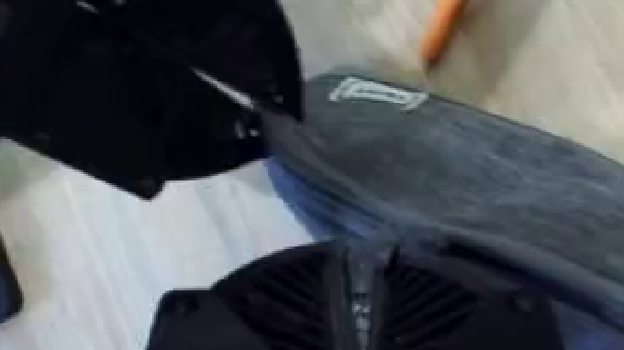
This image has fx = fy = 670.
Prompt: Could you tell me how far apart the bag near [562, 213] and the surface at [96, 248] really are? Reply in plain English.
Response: Straight line: 0.259 meters.

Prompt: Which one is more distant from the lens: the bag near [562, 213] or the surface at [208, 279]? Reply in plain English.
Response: It would be the surface at [208, 279].

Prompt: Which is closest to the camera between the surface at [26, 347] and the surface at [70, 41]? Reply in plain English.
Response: The surface at [70, 41] is in front.

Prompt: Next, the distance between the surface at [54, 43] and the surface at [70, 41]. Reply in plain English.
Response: It comes to 0.008 meters.

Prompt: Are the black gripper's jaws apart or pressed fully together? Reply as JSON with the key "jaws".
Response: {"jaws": "apart"}

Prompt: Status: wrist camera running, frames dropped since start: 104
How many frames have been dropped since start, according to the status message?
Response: The status message says 104 frames have been dropped.

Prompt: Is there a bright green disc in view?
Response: No, there is no bright green disc in view.

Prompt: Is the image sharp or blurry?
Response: Fairly blurry

